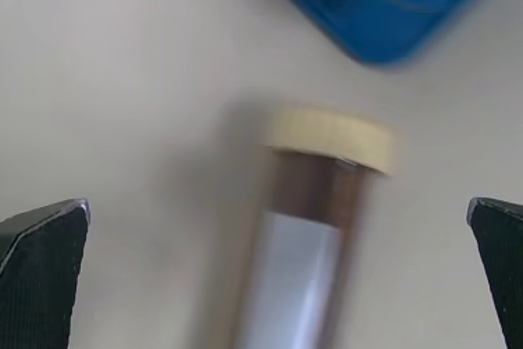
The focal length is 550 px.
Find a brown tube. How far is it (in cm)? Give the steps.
Location: (328, 153)
Opposite edges: (243, 297), (338, 316)
Size in pixels = √((338 − 243)² + (316 − 297)²) = 97 px
Real size ≈ 2.6 cm
Distance = focal length × real size ÷ size in pixels = 550 × 2.6 ÷ 97 = 14.7 cm
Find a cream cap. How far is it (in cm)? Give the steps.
Location: (303, 130)
Opposite edges: (272, 122), (391, 149)
Size in pixels = √((391 − 272)² + (149 − 122)²) = 122 px
Real size ≈ 3.3 cm
Distance = focal length × real size ÷ size in pixels = 550 × 3.3 ÷ 122 = 14.9 cm
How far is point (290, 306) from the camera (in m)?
0.141
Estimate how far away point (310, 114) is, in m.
0.148
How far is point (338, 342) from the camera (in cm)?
15.7
